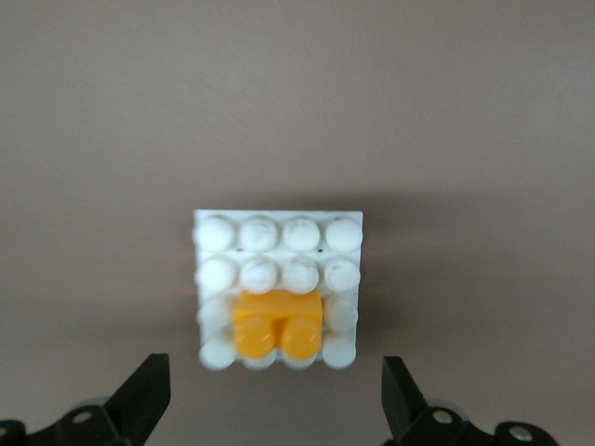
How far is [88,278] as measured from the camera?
294 millimetres

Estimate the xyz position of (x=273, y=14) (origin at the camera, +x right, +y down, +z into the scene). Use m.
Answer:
(-0.019, -0.153, 0.257)

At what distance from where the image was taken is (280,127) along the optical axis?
0.901 ft

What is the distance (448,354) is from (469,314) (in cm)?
4.1

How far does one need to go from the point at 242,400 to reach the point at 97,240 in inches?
7.33

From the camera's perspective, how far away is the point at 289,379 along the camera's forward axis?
1.051ft

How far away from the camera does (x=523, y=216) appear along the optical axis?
0.30 m

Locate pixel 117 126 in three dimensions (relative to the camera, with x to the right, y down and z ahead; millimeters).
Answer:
(-138, -76, 270)

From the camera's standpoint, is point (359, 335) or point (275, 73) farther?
point (359, 335)

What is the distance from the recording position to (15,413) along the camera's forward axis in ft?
1.04

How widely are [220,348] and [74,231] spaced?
0.15 meters

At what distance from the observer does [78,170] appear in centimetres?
27.5

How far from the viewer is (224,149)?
0.28m

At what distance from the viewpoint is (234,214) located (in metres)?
0.28

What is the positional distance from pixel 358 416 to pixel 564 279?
220 millimetres

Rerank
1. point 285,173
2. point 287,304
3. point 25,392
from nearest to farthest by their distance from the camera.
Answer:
point 287,304
point 285,173
point 25,392

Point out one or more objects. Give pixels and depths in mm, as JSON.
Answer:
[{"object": "yellow block", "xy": [278, 322], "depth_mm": 253}]

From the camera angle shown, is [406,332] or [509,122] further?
[406,332]
